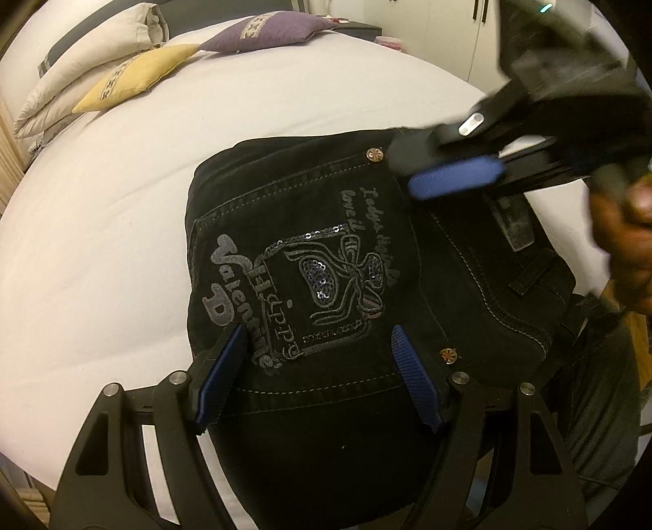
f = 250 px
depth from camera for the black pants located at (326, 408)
4 inches

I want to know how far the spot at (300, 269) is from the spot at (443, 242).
3 inches

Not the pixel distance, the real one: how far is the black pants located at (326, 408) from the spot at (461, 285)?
4 inches

